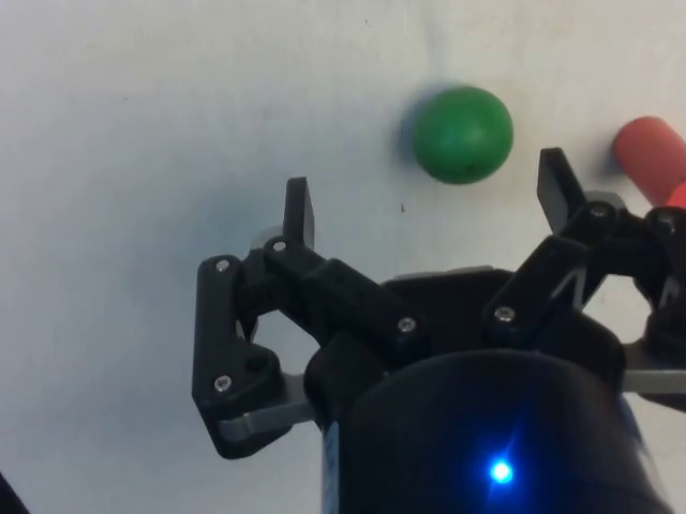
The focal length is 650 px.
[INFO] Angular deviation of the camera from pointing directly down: 35°
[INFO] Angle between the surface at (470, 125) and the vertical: 52°
